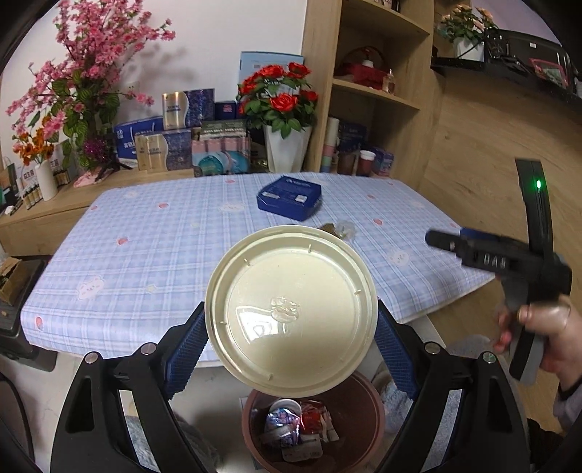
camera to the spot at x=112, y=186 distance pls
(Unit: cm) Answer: 67.8 cm
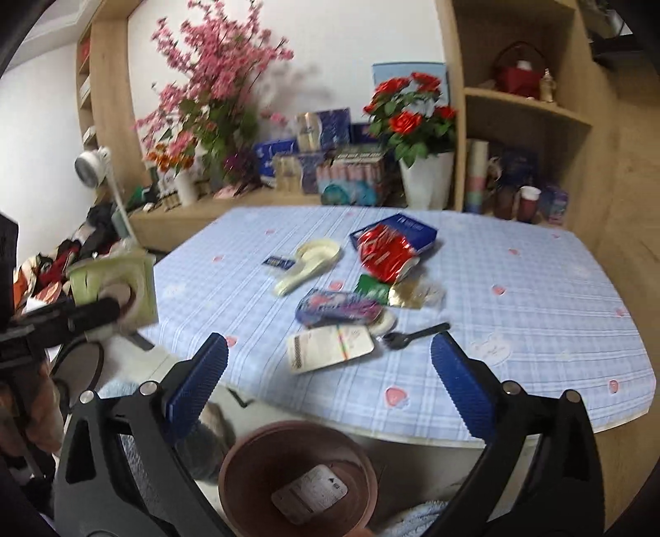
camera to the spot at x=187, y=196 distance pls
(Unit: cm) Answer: 120.7 cm
